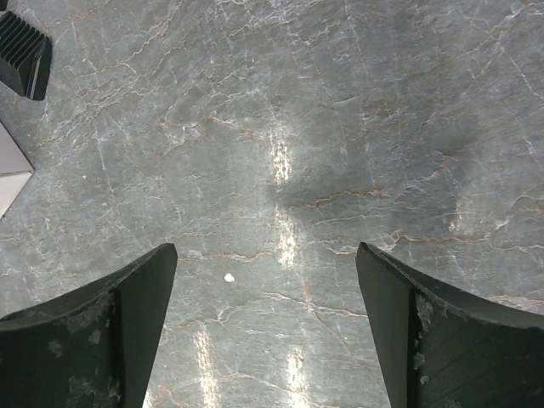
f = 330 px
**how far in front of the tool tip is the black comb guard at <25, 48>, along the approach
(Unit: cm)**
15.4 cm.

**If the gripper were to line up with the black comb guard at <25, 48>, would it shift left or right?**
Left.

